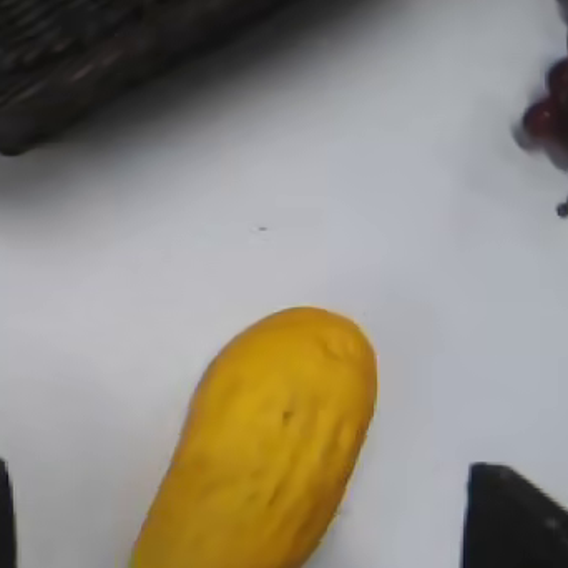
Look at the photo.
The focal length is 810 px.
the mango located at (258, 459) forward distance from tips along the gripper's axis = 11.6 centimetres
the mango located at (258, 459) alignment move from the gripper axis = 0.7 centimetres right, then 5.9 centimetres down
